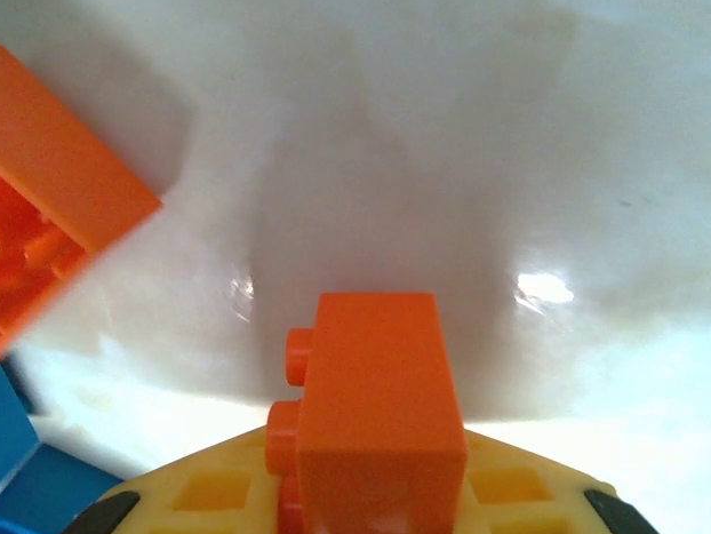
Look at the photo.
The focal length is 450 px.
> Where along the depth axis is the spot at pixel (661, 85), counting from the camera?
Estimated at 65 millimetres.
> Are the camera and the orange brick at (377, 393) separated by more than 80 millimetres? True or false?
false
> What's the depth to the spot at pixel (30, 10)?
67 millimetres, roughly.
